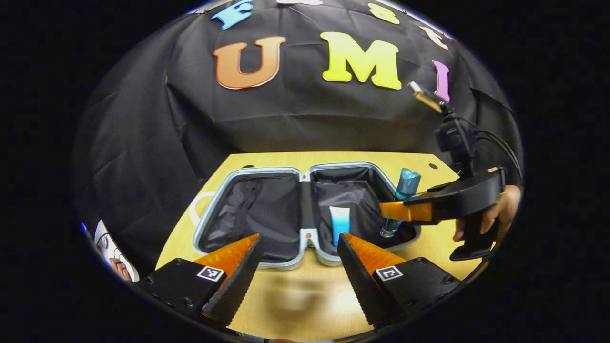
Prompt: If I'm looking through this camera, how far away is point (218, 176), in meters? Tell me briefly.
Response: Along the camera's viewing axis, point (218, 176) is 0.499 m out.

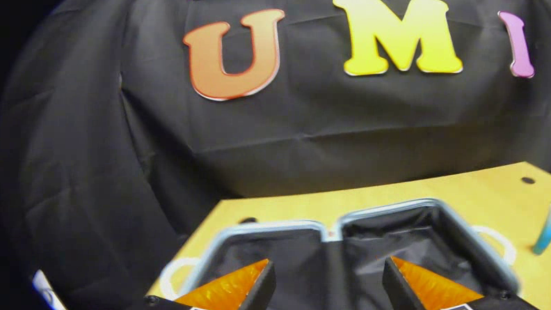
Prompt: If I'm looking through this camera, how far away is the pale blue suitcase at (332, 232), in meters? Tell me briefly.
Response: Along the camera's viewing axis, the pale blue suitcase at (332, 232) is 0.315 m out.

